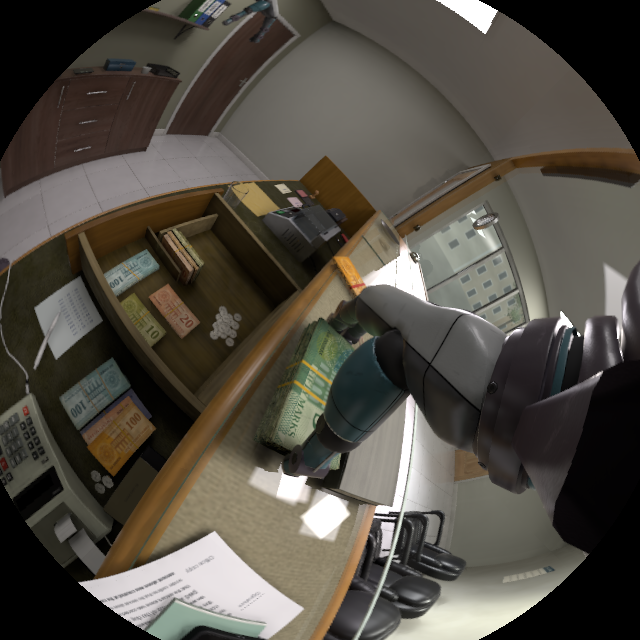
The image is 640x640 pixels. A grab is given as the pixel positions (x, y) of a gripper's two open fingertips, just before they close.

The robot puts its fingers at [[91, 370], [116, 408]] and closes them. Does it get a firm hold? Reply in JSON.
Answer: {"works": true}

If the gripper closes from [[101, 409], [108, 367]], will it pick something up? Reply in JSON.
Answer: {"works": false, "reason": "too_narrow"}

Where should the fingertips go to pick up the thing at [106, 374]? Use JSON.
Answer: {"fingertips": [[85, 374], [108, 413]]}

